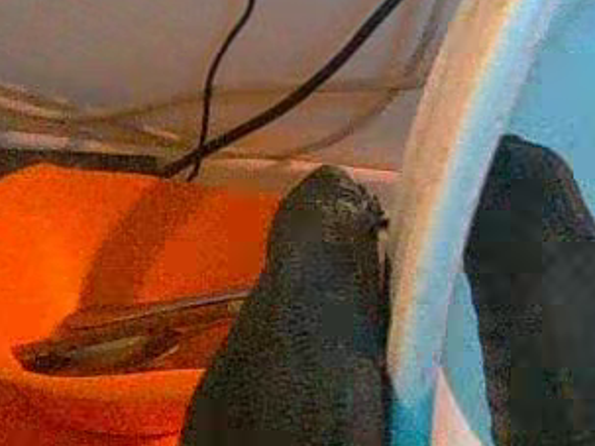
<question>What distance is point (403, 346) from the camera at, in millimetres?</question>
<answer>Around 69 millimetres.</answer>
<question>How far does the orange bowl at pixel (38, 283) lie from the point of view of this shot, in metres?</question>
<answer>Around 0.362 metres.</answer>
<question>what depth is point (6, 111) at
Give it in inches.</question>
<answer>Around 19.3 inches.</answer>
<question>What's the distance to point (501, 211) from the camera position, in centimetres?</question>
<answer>Around 7.6 centimetres.</answer>
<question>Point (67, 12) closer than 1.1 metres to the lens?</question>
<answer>Yes.</answer>
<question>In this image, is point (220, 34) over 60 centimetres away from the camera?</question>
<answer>No.</answer>
